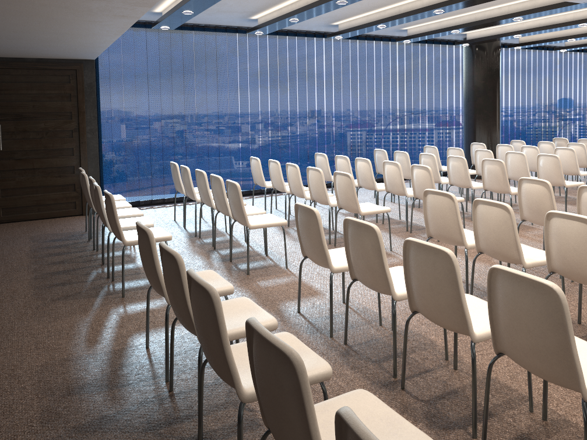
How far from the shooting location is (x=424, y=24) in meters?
9.07

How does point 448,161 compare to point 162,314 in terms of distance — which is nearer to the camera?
point 162,314

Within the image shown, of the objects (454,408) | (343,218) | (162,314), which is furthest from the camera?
(343,218)

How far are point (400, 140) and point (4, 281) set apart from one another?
324 inches

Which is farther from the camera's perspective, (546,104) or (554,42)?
(546,104)

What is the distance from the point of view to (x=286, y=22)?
735cm

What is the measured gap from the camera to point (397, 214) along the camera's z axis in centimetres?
777

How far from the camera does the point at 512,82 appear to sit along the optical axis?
1234 centimetres

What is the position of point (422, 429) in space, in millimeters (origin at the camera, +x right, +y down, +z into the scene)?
(632, 1008, 2684)

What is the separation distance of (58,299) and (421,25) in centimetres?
779

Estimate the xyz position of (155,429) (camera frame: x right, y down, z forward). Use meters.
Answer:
(-0.68, 1.03, 2.73)

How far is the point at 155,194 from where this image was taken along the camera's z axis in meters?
8.83

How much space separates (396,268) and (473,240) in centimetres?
109

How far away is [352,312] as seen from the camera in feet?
13.5

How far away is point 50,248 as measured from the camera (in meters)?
6.21

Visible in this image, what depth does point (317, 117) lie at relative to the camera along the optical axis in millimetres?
9980

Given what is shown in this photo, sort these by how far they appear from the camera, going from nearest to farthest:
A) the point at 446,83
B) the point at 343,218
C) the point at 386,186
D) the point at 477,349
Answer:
the point at 477,349 → the point at 386,186 → the point at 343,218 → the point at 446,83

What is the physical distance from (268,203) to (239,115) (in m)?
1.74

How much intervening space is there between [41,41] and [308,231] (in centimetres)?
432

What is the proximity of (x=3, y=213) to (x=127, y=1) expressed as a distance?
5.16 metres

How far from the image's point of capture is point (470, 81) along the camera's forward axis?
11013 mm

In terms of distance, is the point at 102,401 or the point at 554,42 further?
the point at 554,42

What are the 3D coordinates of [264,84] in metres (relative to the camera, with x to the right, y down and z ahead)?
(-0.55, -2.53, 9.38)
